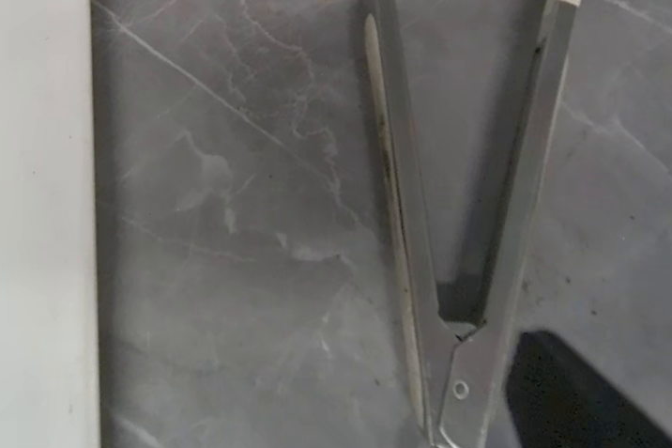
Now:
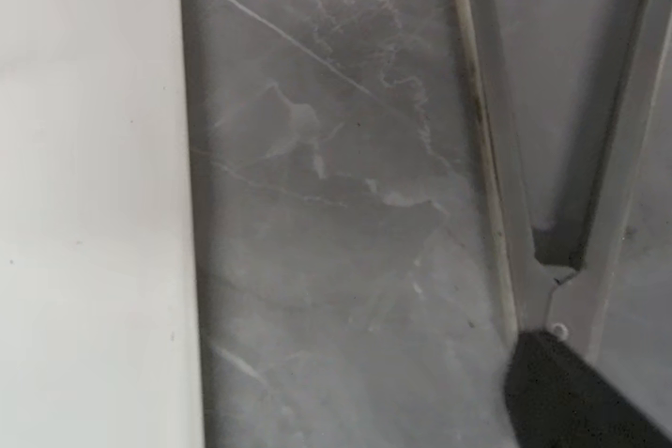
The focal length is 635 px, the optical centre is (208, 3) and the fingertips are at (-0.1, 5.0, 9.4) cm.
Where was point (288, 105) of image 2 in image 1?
[200, 156]
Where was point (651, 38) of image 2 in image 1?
[545, 95]
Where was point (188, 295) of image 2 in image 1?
[89, 360]
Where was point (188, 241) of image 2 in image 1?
[90, 301]
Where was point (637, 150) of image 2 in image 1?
[532, 203]
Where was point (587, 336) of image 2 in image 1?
[487, 390]
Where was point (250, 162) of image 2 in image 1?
[159, 216]
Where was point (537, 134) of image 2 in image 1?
[441, 187]
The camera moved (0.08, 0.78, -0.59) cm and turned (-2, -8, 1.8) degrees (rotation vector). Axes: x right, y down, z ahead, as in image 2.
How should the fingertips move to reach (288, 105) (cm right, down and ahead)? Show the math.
Match in image 1: (200, 156)
Lens distortion: small, but non-square pixels can throw off triangulation
Depth ≈ 23.4 cm
Right of the camera ≈ 2.9 cm
Down from the camera ≈ 3.5 cm
Offset = (right, down, depth) − fingertips = (2.9, 3.5, 23.4) − (-0.1, 5.0, 9.4) = (3.0, -1.5, 14.0) cm
Between the fingers? no
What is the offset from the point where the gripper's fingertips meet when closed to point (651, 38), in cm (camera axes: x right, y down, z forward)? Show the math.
Match in image 1: (545, 95)
Lens distortion: small, but non-square pixels can throw off triangulation
Depth ≈ 21.1 cm
Right of the camera = (x − centre x) × depth ÷ focal length = (651 − 208) × 21.1 ÷ 635 = 14.7 cm
Down from the camera = (y − centre y) × depth ÷ focal length = (38 − 3) × 21.1 ÷ 635 = 1.2 cm
Offset = (right, down, depth) − fingertips = (14.7, 1.2, 21.1) − (-0.1, 5.0, 9.4) = (14.8, -3.8, 11.7) cm
Between the fingers? no
